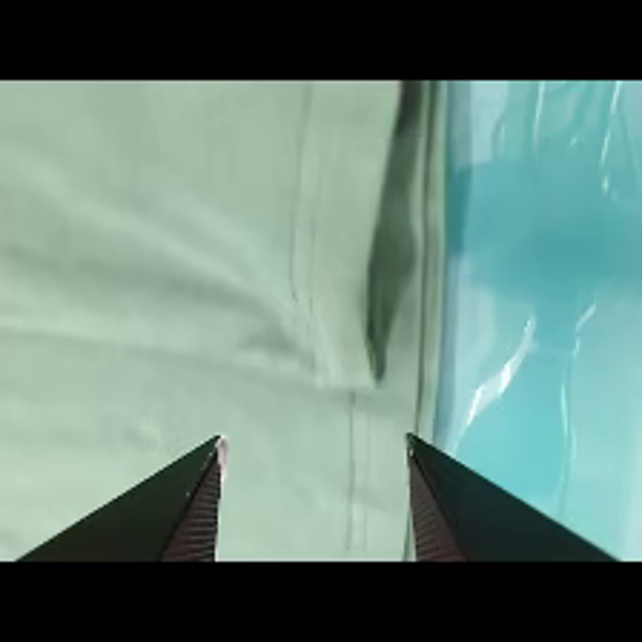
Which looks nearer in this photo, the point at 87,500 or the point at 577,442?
the point at 577,442

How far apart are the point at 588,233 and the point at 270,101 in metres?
0.091

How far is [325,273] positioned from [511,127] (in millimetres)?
62

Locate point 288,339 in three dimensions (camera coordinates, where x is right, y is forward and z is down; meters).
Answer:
(0.003, 0.209, -0.005)

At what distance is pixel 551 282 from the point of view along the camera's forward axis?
7.14 inches

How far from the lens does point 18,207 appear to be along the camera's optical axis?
22.0cm

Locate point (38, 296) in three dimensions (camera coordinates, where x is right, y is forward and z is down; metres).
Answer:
(-0.086, 0.235, -0.022)

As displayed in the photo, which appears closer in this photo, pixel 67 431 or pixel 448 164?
pixel 448 164

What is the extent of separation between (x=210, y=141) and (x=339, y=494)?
130mm

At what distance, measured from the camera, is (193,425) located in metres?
0.244

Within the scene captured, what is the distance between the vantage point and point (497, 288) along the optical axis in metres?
0.187

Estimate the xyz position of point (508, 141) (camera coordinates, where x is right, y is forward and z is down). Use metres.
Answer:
(0.059, 0.167, -0.055)

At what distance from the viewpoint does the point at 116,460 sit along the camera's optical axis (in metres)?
0.265

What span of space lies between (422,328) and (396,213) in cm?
3.7

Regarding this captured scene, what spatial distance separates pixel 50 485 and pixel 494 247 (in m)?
0.208

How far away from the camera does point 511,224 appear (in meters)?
0.177

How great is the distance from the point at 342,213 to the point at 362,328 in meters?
0.034

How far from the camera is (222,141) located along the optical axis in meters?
0.188

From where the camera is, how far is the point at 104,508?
0.398 ft

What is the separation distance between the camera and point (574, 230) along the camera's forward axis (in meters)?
0.173
